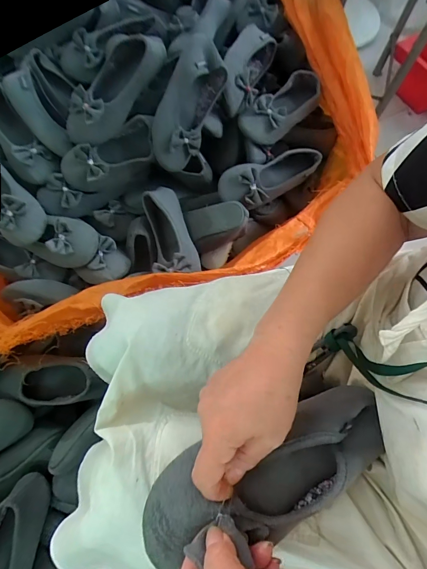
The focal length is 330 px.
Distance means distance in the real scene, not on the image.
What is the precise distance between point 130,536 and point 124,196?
668 millimetres

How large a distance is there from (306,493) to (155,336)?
20.7cm

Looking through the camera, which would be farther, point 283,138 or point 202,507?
point 283,138

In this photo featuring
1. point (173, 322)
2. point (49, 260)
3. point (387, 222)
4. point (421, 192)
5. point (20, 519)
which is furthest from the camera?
point (49, 260)

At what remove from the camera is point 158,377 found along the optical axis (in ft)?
1.213

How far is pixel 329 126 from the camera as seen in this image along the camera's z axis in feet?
2.777

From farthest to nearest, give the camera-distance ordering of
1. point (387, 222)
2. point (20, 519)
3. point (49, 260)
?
point (49, 260), point (20, 519), point (387, 222)

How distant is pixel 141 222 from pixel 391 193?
20.35 inches

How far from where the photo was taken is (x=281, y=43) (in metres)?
0.881

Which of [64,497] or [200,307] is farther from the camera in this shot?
[64,497]

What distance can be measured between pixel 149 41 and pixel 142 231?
0.369m

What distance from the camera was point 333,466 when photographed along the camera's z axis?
1.006 feet

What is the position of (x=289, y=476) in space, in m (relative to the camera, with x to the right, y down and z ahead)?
(0.068, 0.172, 0.294)

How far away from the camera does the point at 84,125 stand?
0.637 m

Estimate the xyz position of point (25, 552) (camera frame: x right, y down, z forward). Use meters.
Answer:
(-0.298, 0.424, 0.521)

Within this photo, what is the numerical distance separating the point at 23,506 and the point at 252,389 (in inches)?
20.21

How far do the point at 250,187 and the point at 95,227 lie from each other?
0.361 metres

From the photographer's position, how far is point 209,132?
2.406ft

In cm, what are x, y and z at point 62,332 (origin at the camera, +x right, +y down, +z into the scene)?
(-26.2, 8.4, 57.3)

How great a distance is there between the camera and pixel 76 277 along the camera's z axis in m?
0.720

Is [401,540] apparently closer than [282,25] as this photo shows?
Yes

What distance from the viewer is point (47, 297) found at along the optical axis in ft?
2.271

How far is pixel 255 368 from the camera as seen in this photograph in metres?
0.255
